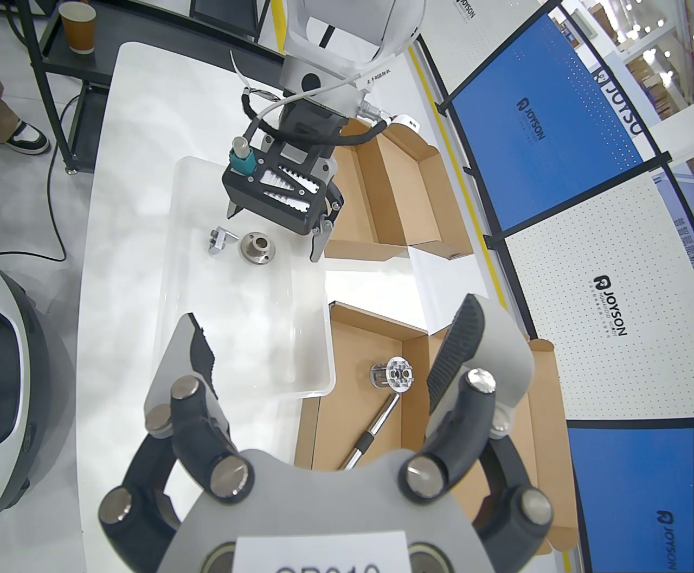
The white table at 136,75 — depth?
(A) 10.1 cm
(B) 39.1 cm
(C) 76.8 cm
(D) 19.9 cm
B

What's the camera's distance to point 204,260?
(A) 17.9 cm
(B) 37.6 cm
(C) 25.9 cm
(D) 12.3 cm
B

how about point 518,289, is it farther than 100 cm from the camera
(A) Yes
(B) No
A

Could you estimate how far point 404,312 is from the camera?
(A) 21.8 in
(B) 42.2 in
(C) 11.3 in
A

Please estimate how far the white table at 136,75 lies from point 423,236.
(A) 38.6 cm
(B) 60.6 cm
B

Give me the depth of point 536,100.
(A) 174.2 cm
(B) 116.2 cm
A

